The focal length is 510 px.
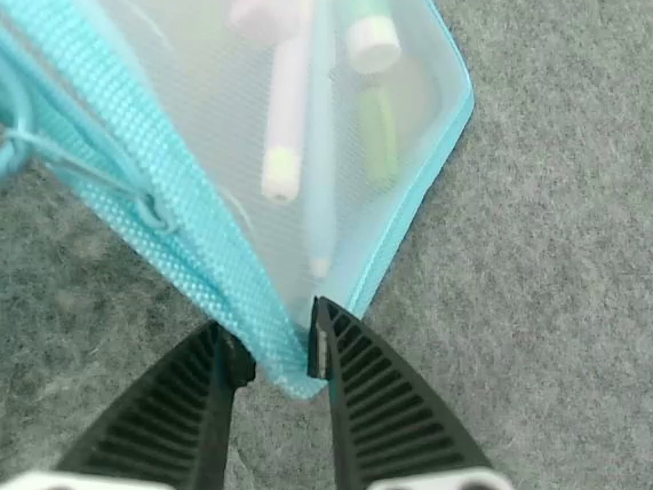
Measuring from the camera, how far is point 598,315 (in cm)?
25.0

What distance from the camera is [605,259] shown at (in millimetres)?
256

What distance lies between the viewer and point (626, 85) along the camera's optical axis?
0.28 meters

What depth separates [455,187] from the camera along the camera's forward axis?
237mm

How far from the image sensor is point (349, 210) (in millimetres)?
211

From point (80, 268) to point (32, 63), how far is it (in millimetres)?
119

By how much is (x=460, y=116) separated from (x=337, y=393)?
0.18m

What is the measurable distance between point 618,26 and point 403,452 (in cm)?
28.9

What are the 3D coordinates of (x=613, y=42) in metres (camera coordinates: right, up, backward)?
(0.154, 0.109, -0.279)

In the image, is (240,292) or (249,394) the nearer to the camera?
(240,292)

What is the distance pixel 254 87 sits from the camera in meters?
0.19

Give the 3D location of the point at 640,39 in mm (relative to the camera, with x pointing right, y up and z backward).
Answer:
(173, 113, -285)

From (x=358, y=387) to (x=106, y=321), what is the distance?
12.3 cm

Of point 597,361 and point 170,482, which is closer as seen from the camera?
point 170,482

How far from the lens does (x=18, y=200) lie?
0.18 metres

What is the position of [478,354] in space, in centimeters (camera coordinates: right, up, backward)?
(6.7, -4.8, -22.9)

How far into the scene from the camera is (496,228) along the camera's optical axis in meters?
0.24

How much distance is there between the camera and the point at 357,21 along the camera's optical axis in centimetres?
22.0

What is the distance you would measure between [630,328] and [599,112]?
4.33 inches

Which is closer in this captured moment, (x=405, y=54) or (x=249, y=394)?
(x=249, y=394)

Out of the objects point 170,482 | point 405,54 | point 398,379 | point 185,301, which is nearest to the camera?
point 170,482

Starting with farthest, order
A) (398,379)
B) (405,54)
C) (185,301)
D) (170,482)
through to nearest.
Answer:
(405,54) → (185,301) → (398,379) → (170,482)

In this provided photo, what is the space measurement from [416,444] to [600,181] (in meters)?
0.23
